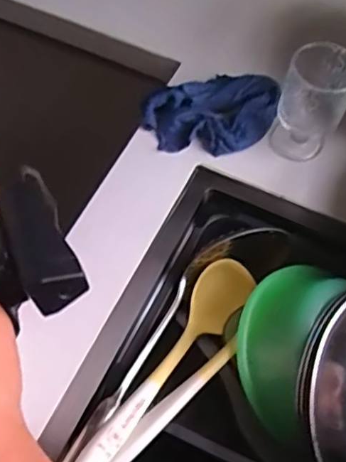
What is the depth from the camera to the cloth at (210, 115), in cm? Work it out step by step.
Edge pixels: (142, 119), (276, 114)
True span across the view: about 15.2 cm
Apparent span = sqrt((276 - 142)^2 + (119 - 114)^2) = 134 px
Focal length: about 560 px
Depth = focal length * true span / apparent span = 560 * 15.2 / 134 = 63.5 cm
